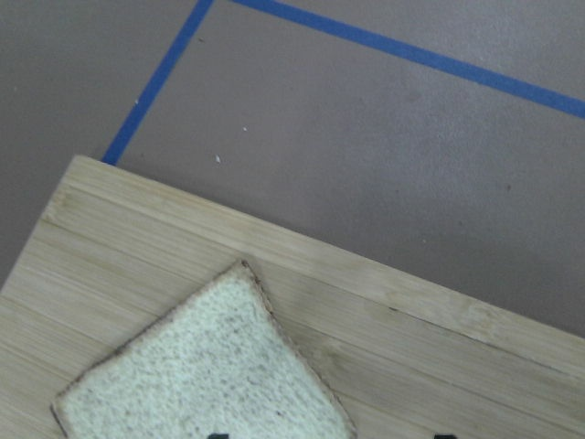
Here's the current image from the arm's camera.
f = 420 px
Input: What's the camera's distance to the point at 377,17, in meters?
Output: Approximately 0.256m.
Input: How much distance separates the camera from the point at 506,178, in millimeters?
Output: Estimated at 229mm.
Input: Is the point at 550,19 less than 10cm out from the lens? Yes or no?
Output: no
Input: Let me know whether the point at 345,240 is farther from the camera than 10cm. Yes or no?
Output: yes
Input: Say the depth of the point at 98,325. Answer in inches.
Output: Looks like 8.5in.
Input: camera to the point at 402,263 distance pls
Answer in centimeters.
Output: Maybe 22.3cm.
